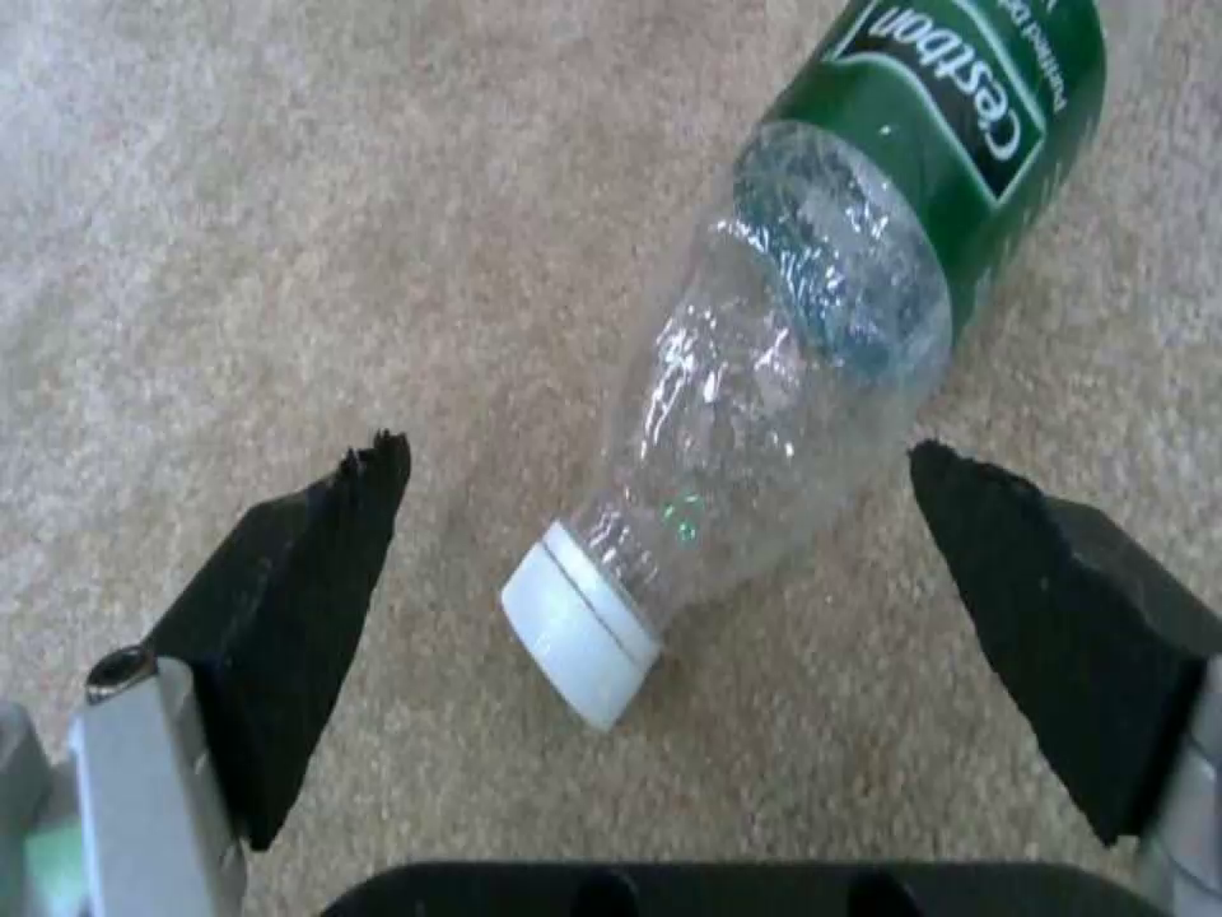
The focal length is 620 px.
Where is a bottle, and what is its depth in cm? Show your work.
Position in the image: (854, 233)
Edges: (685, 249), (927, 398)
Apparent size = √((927 - 685)² + (398 - 249)²) = 284 px
True size ≈ 5.7 cm
Depth = focal length × true size / apparent size = 620 × 5.7 / 284 = 12.4 cm
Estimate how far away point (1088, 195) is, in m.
0.170
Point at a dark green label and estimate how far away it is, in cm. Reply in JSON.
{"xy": [969, 99], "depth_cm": 12.0}
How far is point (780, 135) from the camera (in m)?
0.127
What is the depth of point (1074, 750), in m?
0.085
